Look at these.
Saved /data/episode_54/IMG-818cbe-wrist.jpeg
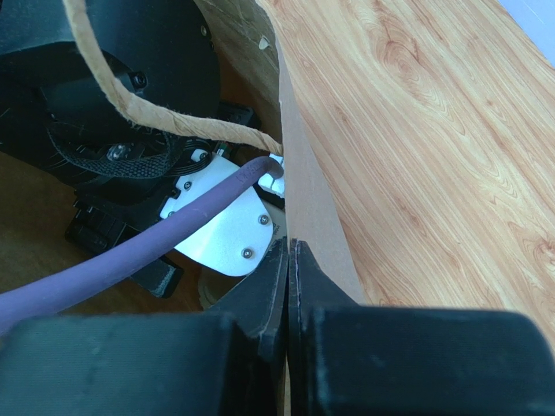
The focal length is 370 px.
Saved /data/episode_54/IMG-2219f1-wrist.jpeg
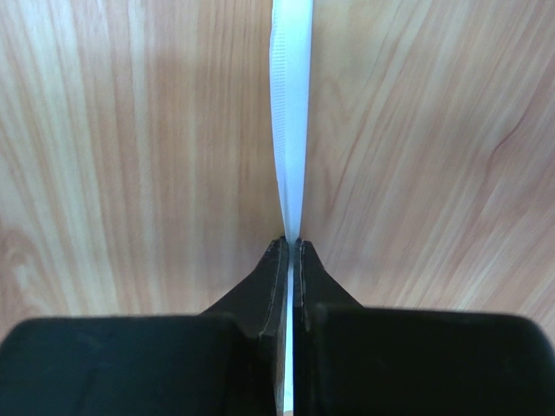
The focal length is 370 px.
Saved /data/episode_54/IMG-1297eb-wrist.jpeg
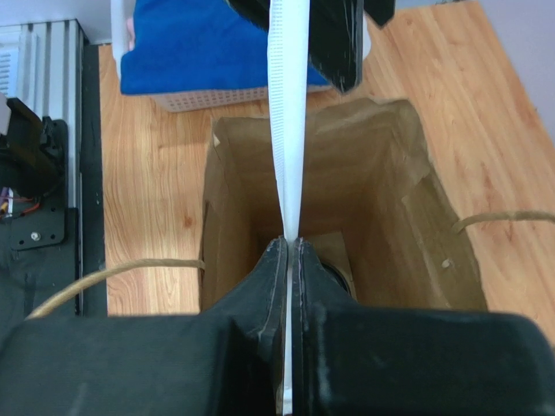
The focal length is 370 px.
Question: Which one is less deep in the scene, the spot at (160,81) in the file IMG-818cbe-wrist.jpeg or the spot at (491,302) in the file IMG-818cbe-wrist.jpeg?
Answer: the spot at (160,81) in the file IMG-818cbe-wrist.jpeg

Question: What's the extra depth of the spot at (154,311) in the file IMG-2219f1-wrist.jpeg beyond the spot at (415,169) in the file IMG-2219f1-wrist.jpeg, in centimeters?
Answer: 2.3 centimeters

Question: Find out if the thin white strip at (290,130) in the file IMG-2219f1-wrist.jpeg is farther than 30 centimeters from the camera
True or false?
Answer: false

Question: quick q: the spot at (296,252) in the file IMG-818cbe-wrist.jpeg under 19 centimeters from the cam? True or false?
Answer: true

